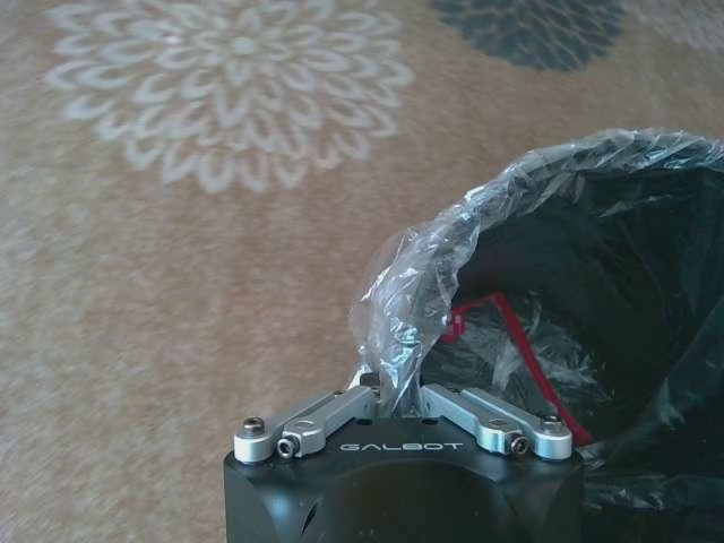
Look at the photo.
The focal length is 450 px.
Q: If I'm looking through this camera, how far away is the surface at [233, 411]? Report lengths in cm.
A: 42.7 centimetres
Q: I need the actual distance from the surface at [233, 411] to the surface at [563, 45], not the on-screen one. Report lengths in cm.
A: 71.6 centimetres
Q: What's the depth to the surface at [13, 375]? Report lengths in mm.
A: 402 millimetres
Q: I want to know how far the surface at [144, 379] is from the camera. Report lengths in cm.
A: 42.1 centimetres
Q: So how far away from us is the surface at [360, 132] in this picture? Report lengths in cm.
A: 56.7 centimetres
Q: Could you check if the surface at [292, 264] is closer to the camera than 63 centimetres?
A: yep
